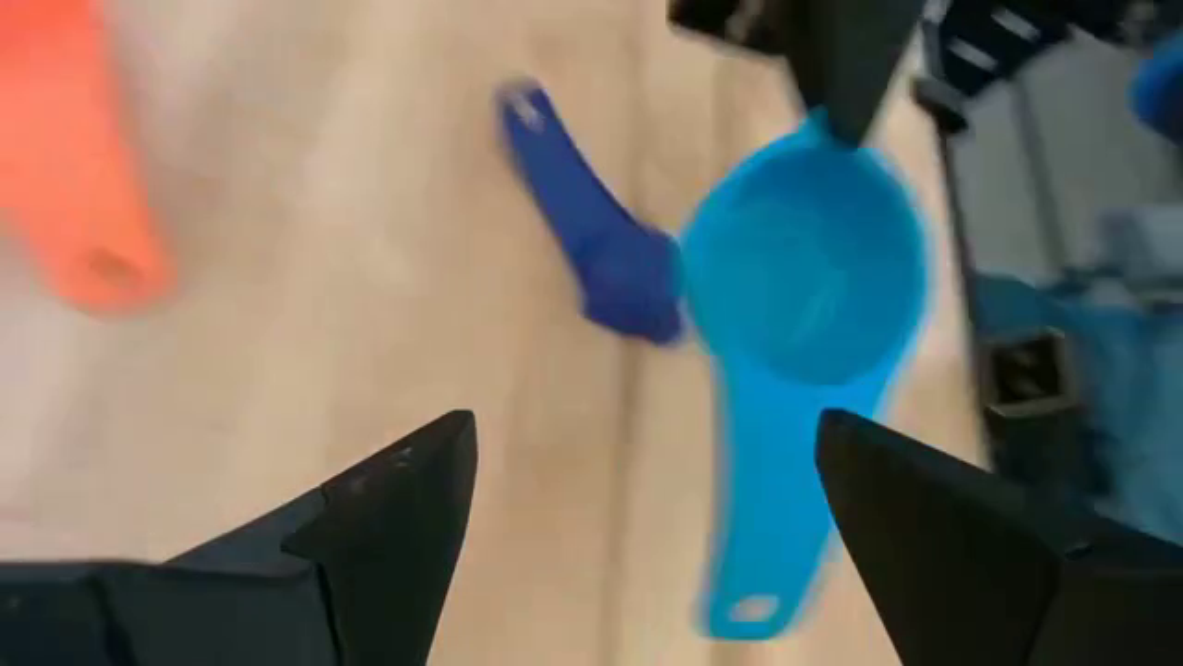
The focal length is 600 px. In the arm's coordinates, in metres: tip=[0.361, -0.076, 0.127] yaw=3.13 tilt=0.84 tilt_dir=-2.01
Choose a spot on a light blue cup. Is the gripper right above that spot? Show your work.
Light blue cup: pixel (803, 241)
Where the gripper would land: (477, 515)
Gap right in the image ≈ 0.058 m
Gap up in the image ≈ 0.065 m
Image right, in the arm's axes = (cos(yaw), sin(yaw)) = (cos(3.13), sin(3.13)) = (-1.000, 0.012)
Image up, in the arm's axes = (-sin(yaw), cos(yaw)) = (-0.012, -1.000)
Move = gap right × image right + gap up × image up = 0.058 × (-1.000, 0.012) + 0.065 × (-0.012, -1.000) = (-0.059, -0.064) m
Target = tip + move = (0.361, -0.076) + (-0.059, -0.064) = (0.302, -0.140) m
Distance to move = √((-0.059)² + (-0.064)²) = 0.087 m
Lined up (within 0.02 m)? 0.087 ≥ 0.02, so no
